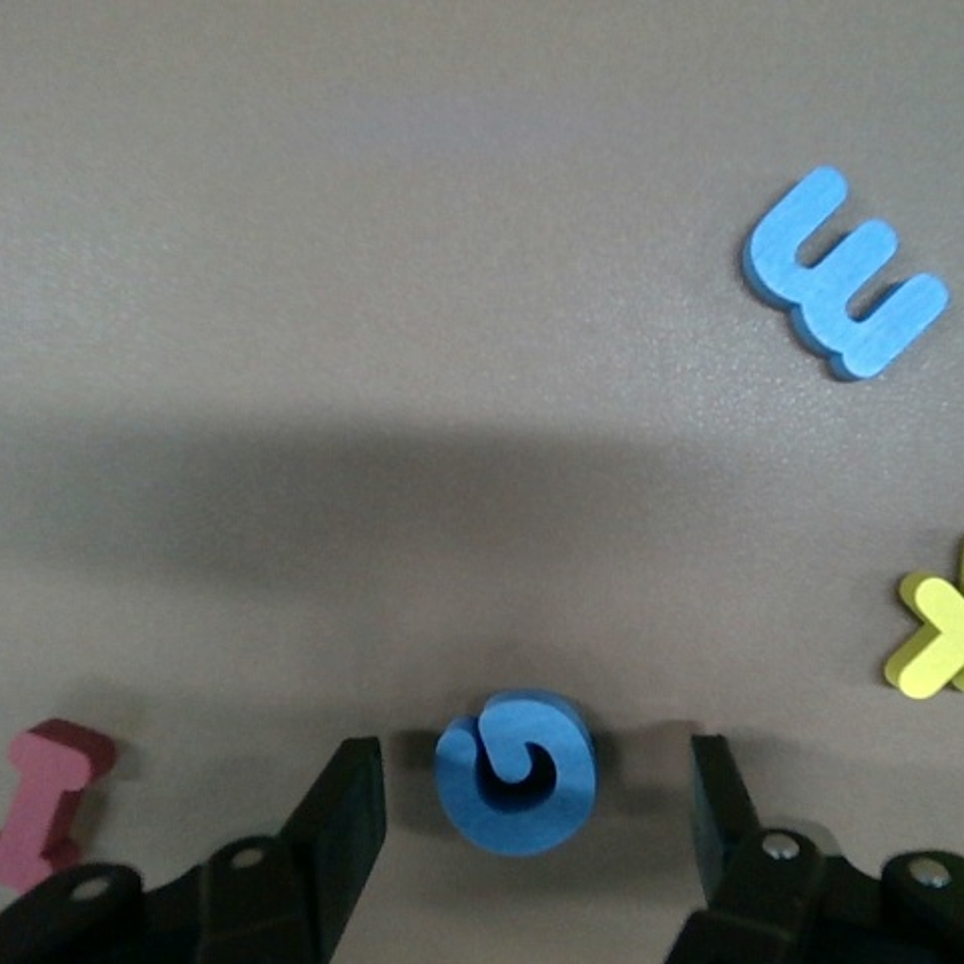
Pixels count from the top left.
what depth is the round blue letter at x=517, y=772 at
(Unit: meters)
0.154 m
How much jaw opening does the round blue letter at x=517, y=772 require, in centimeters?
3.2 cm
